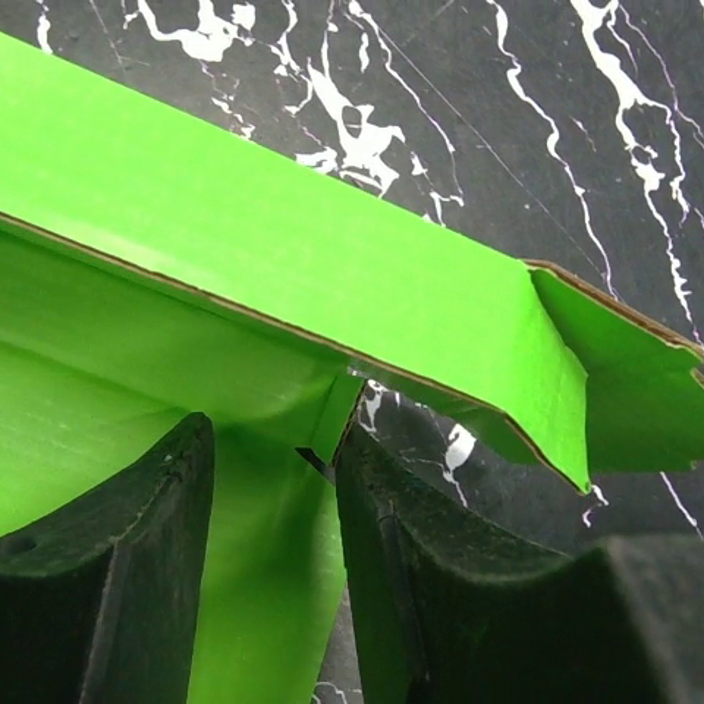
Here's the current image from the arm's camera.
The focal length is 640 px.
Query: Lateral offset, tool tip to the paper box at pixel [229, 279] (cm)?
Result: Left by 0.3 cm
